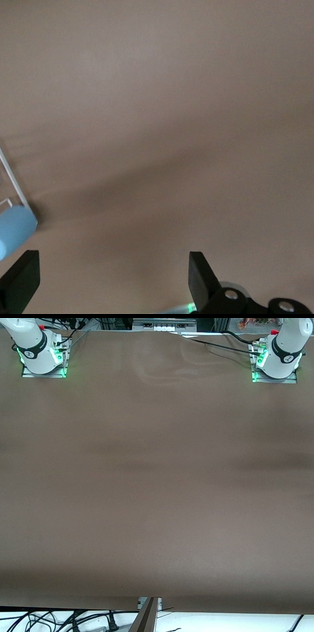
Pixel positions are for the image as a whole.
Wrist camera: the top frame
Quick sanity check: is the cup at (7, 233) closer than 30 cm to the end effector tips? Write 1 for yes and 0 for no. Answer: 0
